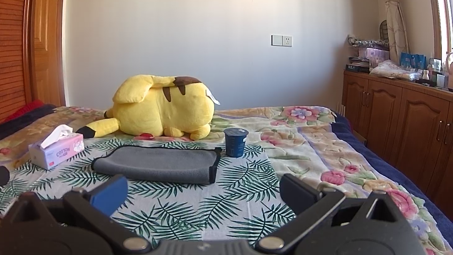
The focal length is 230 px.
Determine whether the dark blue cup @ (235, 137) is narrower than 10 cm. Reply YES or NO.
YES.
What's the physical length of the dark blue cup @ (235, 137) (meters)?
~0.080 m.
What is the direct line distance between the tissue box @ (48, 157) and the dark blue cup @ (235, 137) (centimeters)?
~49.5 cm.
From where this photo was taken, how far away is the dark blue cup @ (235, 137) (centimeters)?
~60.3 cm.
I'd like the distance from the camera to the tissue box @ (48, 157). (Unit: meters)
~0.485 m.
